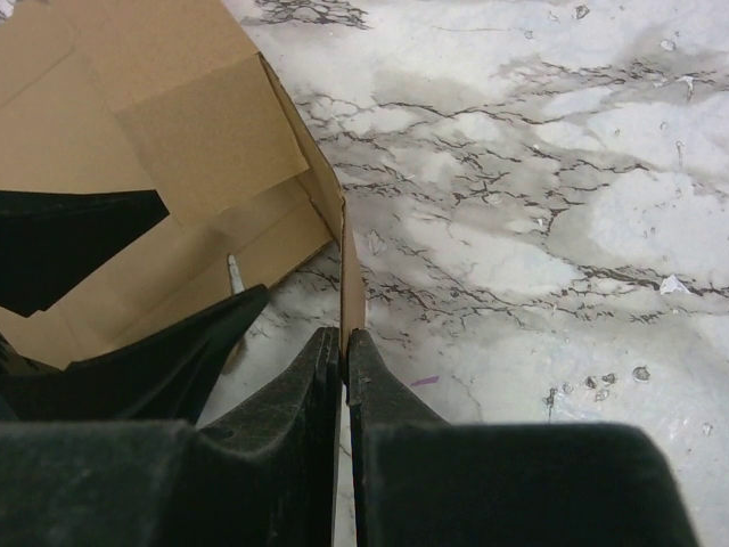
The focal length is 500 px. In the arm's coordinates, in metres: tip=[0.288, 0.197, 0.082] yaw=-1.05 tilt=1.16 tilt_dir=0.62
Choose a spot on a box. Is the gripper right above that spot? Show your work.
Box: pixel (130, 96)
Where the gripper would land: (387, 362)
Offset right in the picture ≈ -0.055 m
Offset up in the picture ≈ 0.067 m
Picture right, in the arm's axes = (cos(yaw), sin(yaw)) = (cos(-1.05), sin(-1.05)) = (0.498, -0.867)
Picture up, in the arm's axes = (-sin(yaw), cos(yaw)) = (0.867, 0.498)
Move = offset right · picture right + offset up · picture up = -0.055 · (0.498, -0.867) + 0.067 · (0.867, 0.498) = (0.031, 0.081) m
New position = tip + move = (0.288, 0.197) + (0.031, 0.081) = (0.319, 0.278) m
Length of the move = √(0.031² + 0.081²) = 0.087 m
Lined up (within 0.02 m)? 0.087 ≥ 0.02, so no
